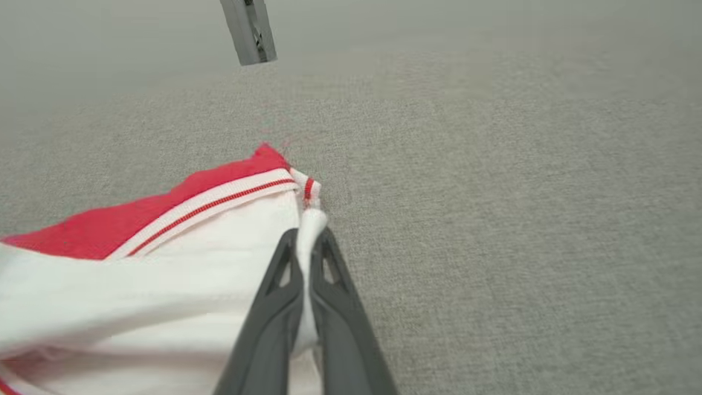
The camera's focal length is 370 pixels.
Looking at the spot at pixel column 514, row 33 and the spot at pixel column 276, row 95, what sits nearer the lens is the spot at pixel column 276, row 95.
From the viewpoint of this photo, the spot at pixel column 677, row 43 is 31 centimeters away.
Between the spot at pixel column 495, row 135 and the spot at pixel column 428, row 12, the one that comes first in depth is the spot at pixel column 495, row 135.
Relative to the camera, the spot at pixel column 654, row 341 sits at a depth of 14 centimeters.
